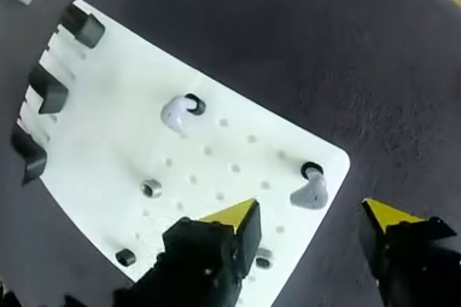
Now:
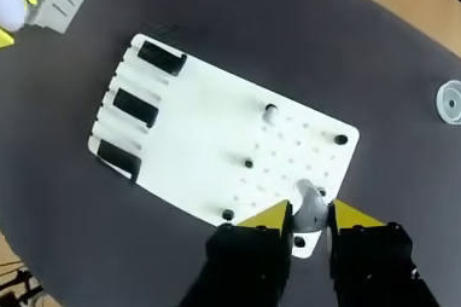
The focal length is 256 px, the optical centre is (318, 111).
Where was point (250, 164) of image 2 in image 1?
[157, 191]
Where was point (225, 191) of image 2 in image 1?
[125, 223]
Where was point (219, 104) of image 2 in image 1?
[130, 90]
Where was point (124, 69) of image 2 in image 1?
[55, 41]
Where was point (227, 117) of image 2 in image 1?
[137, 112]
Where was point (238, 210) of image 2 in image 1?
[142, 255]
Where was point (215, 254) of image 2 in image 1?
on the gripper
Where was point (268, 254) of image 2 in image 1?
on the gripper
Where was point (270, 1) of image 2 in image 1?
out of view
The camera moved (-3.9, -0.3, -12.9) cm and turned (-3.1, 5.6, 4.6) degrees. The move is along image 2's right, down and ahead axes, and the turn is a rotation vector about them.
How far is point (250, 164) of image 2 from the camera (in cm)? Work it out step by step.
In image 1: (157, 191)
Lens distortion: too large to triangulate
Depth: about 24.7 cm
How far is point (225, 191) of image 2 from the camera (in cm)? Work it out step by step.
In image 1: (125, 223)
Lens distortion: too large to triangulate
Depth: about 24.5 cm
